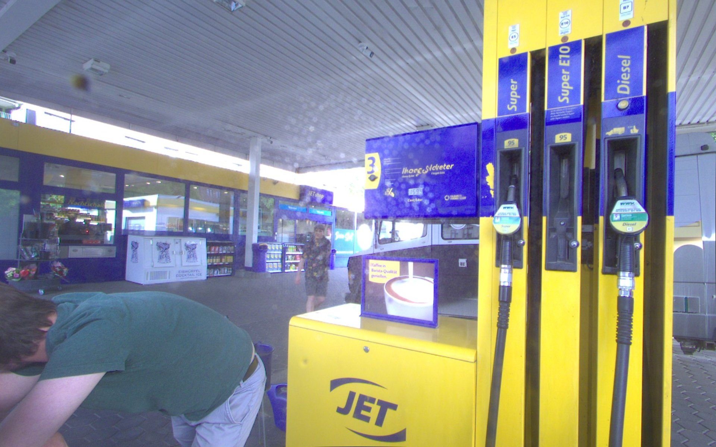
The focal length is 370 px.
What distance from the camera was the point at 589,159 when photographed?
1.27 metres

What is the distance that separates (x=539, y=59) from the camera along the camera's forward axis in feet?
3.62

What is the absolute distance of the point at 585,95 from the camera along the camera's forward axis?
4.03ft

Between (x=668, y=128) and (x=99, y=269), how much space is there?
11.3m

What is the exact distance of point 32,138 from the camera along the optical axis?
8134mm

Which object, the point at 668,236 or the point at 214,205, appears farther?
the point at 214,205

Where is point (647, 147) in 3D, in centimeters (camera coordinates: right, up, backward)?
(93, 26, -117)

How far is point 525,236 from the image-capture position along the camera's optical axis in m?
1.26

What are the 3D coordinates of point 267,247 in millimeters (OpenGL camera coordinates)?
(-3094, -572, -12445)

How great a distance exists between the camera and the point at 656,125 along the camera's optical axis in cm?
115

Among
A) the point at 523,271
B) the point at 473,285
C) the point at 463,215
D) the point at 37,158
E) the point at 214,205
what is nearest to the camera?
the point at 463,215

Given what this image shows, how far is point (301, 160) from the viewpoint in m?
15.8

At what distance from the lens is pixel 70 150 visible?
871 centimetres

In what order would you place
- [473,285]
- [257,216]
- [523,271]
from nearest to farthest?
[523,271] → [473,285] → [257,216]

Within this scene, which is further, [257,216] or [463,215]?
[257,216]

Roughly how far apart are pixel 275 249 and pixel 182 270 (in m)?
4.01

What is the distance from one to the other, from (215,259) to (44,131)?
17.0 ft

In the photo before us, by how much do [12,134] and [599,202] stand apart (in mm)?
10750

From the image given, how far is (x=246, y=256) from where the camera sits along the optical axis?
12578 millimetres

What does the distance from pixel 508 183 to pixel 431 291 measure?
4.44 m

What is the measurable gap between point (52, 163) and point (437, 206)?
11.1m

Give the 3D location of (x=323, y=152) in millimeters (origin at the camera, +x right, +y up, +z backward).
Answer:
(-1358, 2939, -14274)

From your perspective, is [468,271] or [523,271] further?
[468,271]
